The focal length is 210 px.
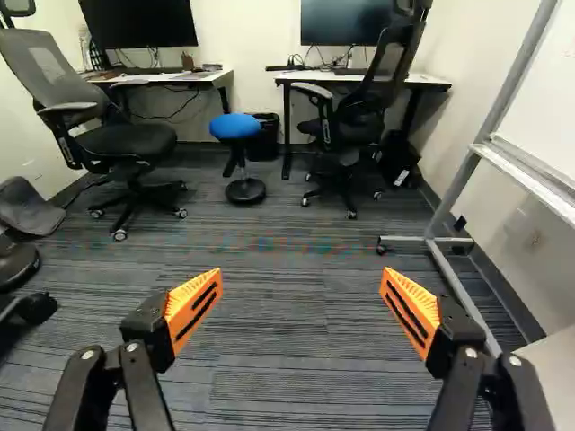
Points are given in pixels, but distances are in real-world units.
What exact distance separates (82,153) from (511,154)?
1.871 meters

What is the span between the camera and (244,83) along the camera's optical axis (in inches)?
78.90

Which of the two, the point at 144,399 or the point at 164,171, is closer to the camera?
the point at 144,399

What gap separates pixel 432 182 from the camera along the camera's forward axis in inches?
65.41

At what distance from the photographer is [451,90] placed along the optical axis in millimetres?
1475

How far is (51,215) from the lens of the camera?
1433mm

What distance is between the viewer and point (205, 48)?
6.025 ft

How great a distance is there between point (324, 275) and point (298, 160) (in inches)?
55.93

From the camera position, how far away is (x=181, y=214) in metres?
1.504

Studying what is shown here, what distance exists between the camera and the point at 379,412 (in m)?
0.745

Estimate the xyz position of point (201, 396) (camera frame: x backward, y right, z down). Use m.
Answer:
(-0.775, -0.346, 0.634)

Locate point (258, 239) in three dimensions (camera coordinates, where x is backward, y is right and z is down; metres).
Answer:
(-1.378, -0.239, 0.093)

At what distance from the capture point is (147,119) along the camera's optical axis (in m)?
2.186

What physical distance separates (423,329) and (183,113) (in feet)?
8.730

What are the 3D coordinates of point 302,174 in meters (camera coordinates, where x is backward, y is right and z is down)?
(-2.004, 0.065, -0.471)

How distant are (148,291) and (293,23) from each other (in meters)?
2.200

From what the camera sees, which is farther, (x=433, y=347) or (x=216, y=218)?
(x=216, y=218)

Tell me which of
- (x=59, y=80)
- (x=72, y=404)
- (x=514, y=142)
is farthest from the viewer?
(x=59, y=80)

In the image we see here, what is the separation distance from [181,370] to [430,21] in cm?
277.7

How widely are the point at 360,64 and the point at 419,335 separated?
221.6 centimetres

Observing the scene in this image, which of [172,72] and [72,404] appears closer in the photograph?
[72,404]

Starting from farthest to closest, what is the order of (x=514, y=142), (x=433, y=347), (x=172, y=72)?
(x=172, y=72) → (x=514, y=142) → (x=433, y=347)

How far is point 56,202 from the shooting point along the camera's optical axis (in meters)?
1.582
